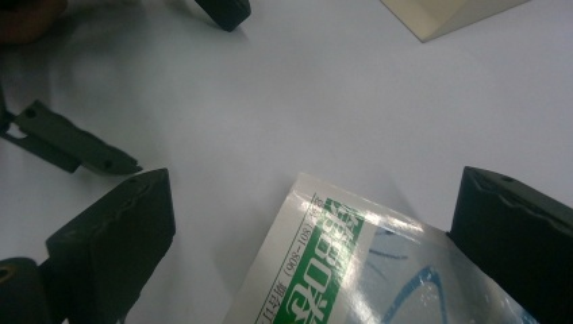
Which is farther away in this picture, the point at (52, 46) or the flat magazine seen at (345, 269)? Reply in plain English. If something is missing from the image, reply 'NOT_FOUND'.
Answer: Between the point at (52, 46) and the flat magazine seen at (345, 269), the greater distance from the camera belongs to the point at (52, 46).
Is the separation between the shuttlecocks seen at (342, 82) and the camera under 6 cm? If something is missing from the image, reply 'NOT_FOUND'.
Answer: NOT_FOUND
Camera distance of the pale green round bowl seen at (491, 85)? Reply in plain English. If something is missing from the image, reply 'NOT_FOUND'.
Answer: NOT_FOUND
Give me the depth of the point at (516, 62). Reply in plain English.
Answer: The camera is separated from the point at (516, 62) by 14.7 cm.
